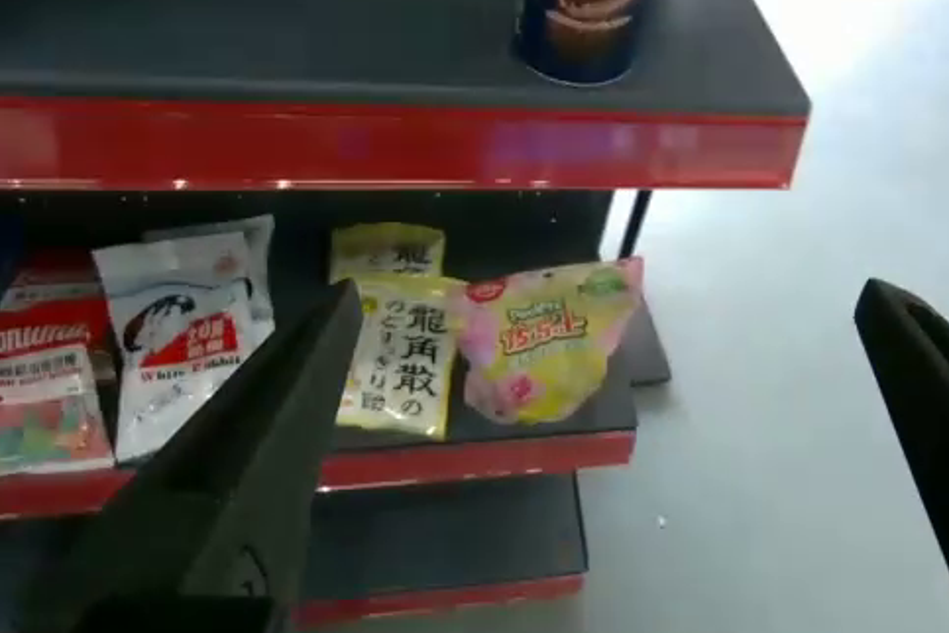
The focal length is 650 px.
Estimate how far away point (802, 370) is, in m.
1.43
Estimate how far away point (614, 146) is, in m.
0.33
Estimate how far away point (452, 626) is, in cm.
106.1
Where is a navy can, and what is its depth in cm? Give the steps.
Location: (582, 18)
Edges: (520, 17), (641, 31)
Span in pixels = sqrt((641 - 520)^2 + (31 - 17)^2) = 122 px
Actual span ≈ 5.9 cm
Depth = focal length * actual span / span in pixels = 650 * 5.9 / 122 = 31.4 cm
